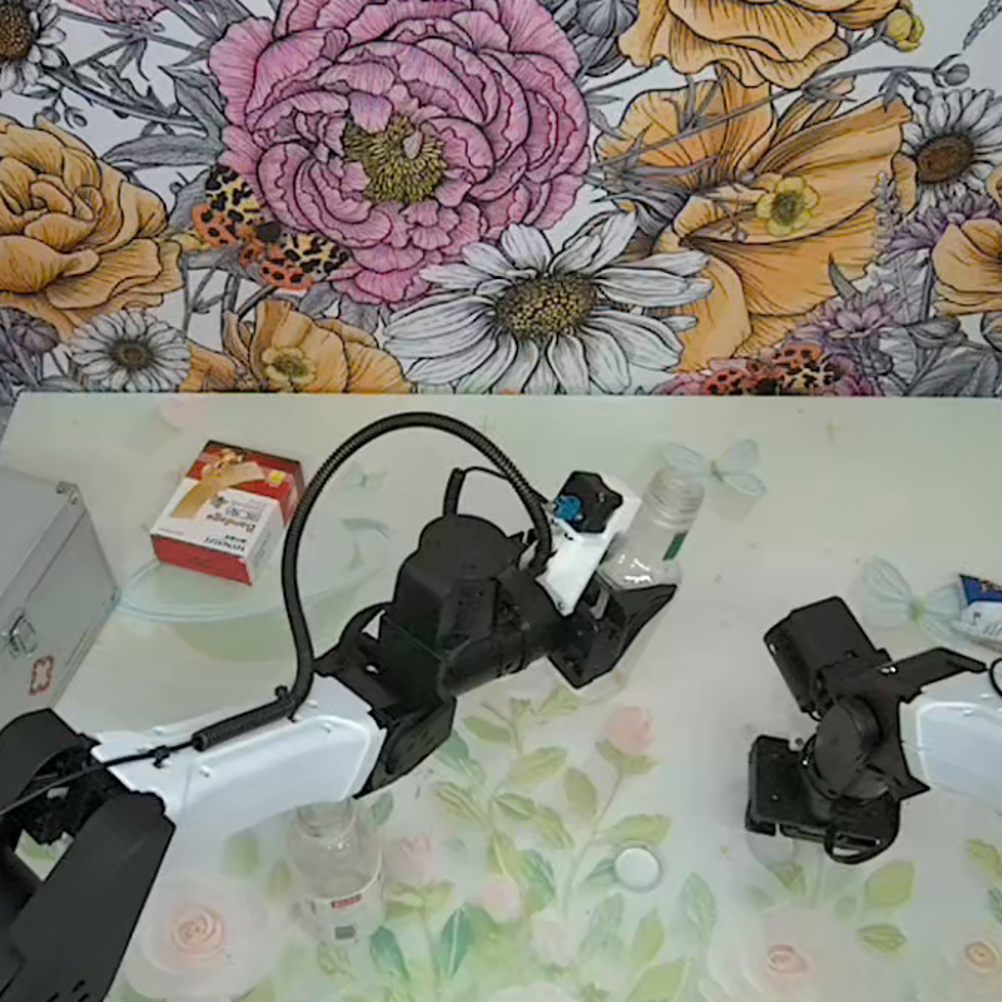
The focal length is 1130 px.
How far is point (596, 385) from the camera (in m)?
1.266
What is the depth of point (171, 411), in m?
1.253
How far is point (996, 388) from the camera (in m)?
1.281
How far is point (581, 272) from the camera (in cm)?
114.3
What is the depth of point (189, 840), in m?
0.535
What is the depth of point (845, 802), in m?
0.784
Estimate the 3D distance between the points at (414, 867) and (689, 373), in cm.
62.9
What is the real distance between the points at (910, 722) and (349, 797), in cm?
32.6
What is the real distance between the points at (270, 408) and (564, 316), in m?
0.342
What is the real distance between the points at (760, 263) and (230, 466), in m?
0.570
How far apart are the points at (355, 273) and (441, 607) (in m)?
0.580
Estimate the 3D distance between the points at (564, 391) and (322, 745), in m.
0.745
